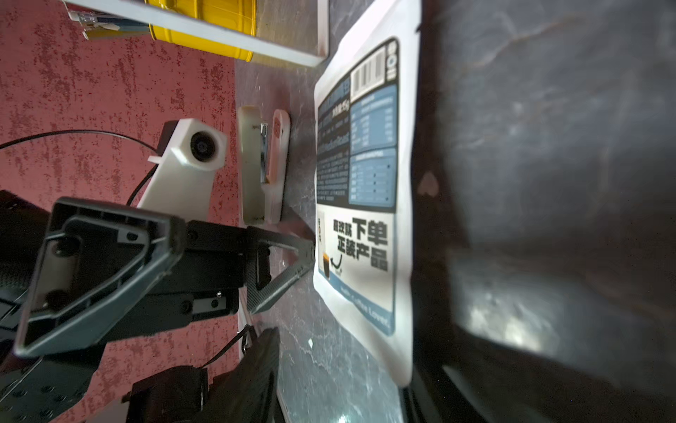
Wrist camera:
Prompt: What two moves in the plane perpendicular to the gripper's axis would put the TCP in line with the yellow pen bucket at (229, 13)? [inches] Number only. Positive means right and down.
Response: [-5.2, -6.1]

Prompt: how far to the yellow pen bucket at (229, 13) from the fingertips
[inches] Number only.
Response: 14.1

